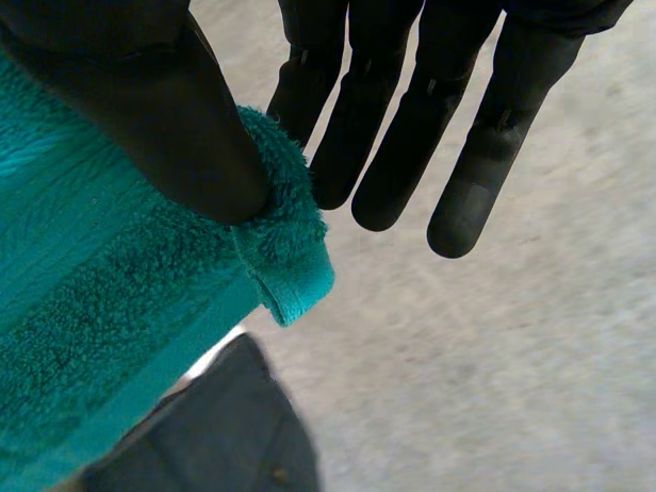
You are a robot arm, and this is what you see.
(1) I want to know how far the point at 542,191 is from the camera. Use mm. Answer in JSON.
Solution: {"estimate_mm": 562}
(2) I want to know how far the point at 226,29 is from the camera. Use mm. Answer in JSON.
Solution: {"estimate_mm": 654}
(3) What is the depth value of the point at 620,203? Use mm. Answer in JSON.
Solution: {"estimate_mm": 541}
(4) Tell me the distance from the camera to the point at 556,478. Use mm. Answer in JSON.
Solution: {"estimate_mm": 658}
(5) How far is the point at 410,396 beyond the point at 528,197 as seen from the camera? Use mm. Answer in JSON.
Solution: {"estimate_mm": 121}
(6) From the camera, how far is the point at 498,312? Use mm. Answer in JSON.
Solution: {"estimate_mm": 617}
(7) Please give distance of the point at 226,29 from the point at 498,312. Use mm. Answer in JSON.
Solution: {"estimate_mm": 603}
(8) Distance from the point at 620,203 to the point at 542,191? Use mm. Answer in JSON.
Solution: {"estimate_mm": 94}
